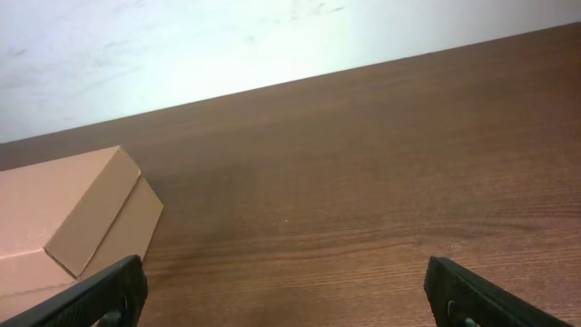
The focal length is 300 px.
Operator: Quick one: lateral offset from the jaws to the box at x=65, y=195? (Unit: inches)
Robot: 7.8 in to the left
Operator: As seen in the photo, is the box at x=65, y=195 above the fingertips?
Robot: Yes
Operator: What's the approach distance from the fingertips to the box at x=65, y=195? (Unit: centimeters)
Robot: Around 15.0 cm
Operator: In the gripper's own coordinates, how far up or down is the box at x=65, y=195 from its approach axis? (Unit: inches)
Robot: 2.5 in down
